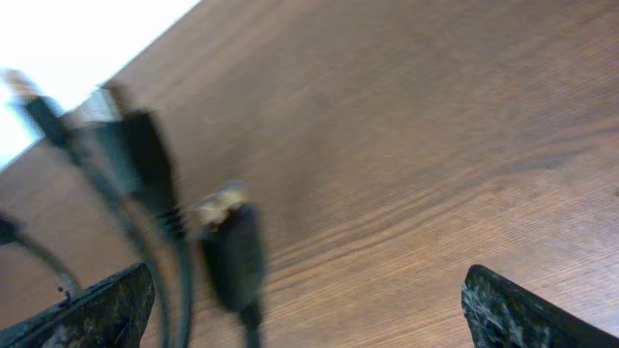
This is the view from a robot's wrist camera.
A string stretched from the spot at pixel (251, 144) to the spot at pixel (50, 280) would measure 16 inches.
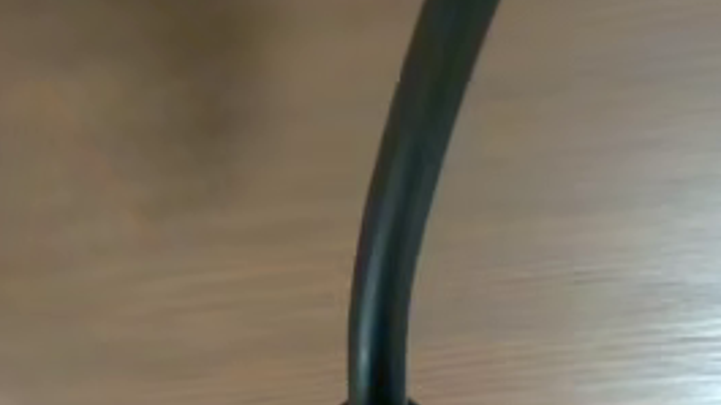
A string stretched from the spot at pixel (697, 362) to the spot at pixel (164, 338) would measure 4 inches.
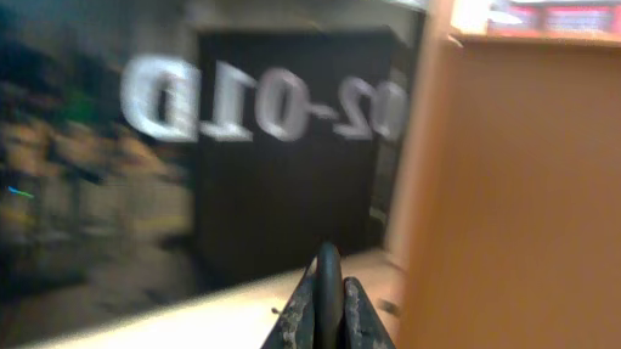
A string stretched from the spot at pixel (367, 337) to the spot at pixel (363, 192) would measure 31 inches.
